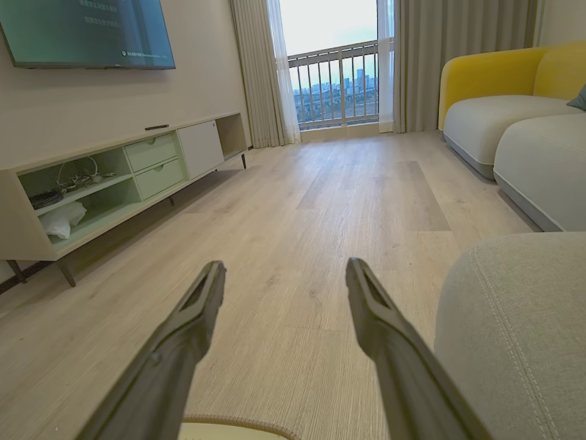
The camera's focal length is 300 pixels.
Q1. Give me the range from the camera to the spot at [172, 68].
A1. About 235.0 cm.

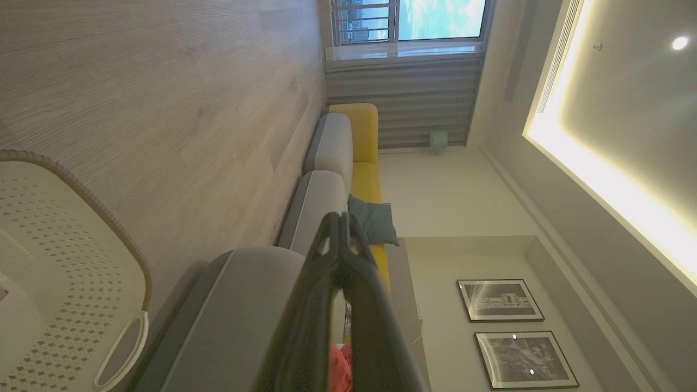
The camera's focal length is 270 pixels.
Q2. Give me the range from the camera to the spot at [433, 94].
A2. About 382.4 cm.

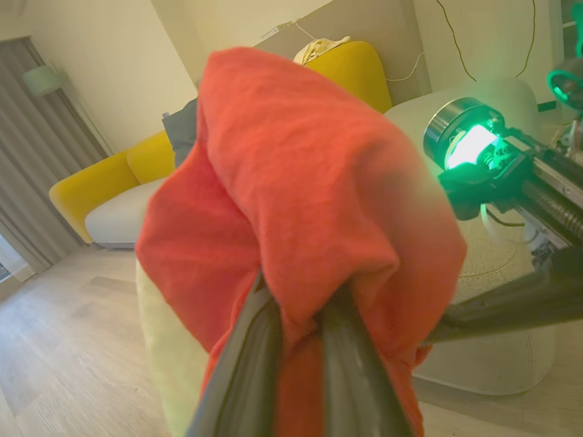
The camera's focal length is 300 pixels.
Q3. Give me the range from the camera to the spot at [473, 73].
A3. About 141.2 cm.

